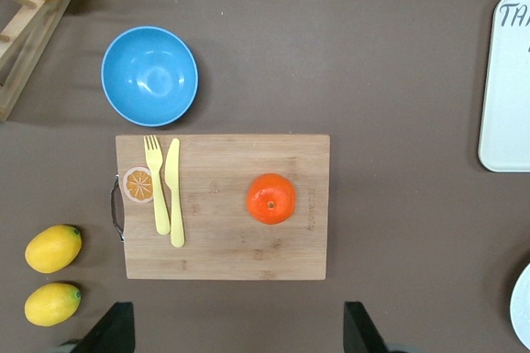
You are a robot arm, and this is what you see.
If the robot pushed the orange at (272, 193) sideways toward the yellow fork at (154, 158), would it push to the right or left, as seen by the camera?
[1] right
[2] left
2
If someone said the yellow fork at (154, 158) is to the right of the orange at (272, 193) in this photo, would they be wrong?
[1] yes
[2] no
1
